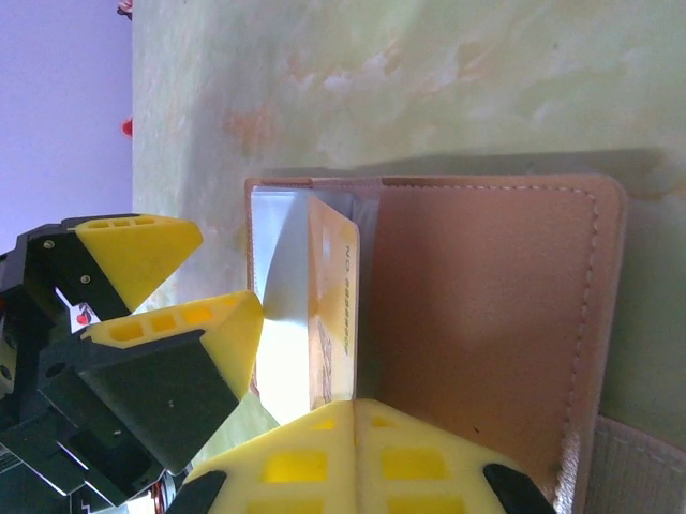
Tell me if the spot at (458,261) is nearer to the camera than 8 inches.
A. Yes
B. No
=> A
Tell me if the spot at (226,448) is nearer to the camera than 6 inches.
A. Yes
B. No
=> B
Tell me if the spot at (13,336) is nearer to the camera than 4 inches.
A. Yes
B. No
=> B
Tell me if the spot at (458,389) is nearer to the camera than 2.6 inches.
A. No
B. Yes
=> A
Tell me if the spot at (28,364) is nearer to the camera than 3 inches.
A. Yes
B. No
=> B
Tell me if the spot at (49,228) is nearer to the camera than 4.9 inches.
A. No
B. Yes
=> A
